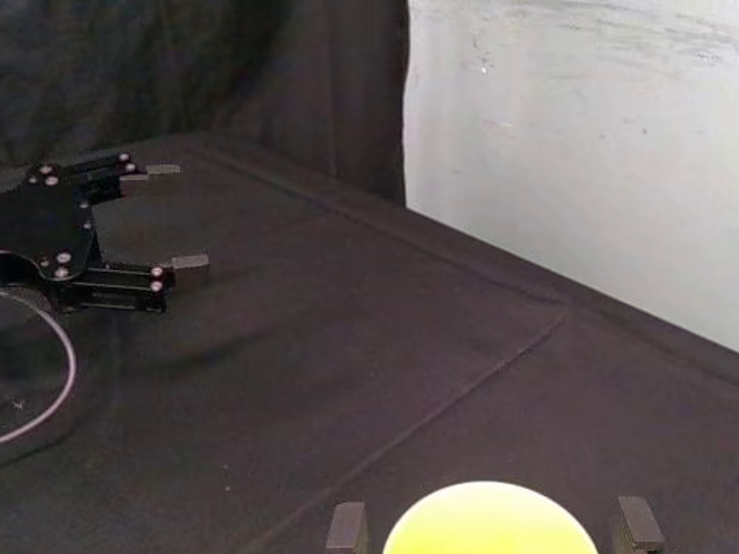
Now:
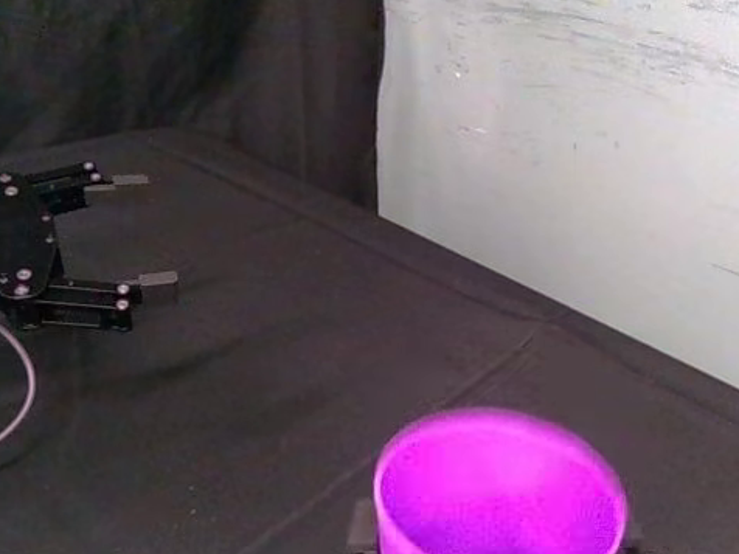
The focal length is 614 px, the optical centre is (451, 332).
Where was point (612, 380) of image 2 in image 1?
[643, 362]
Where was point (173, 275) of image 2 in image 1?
[204, 258]
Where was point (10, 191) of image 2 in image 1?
[50, 181]
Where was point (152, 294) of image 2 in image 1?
[185, 276]
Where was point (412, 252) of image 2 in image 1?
[440, 241]
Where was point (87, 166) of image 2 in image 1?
[122, 157]
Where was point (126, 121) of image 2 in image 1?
[161, 126]
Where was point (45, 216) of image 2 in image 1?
[83, 204]
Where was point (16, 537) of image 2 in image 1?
[59, 512]
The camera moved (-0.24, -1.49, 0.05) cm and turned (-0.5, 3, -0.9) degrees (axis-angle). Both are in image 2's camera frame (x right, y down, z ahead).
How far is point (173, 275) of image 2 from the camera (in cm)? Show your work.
Same point in image 1: (204, 258)
Lens distortion: small
Corrected for the turn = (204, 258) rotated by (0.5, -3, 0.9) degrees = (167, 247)
Shift in y = 247 - 275 = -28 px
Pixels from centre = 247 - 332 = -85 px
Depth = (focal length * move down - pixels from centre * move ahead) / shift = (614 * (-1.49) - (-85) * 0.05) / (-28) = (-914.86 - (-4.25)) / (-28) = -910.61 / (-28) = 32.5 cm
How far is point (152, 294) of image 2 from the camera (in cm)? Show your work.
Same point in image 1: (185, 276)
Lens distortion: small
Corrected for the turn = (185, 276) rotated by (0.5, -3, 0.9) degrees = (147, 265)
Shift in y = 265 - 294 = -29 px
Pixels from centre = 265 - 332 = -67 px
Depth = (focal length * move down - pixels from centre * move ahead) / shift = (614 * (-1.49) - (-67) * 0.05) / (-29) = (-914.86 - (-3.35)) / (-29) = -911.51 / (-29) = 31.4 cm
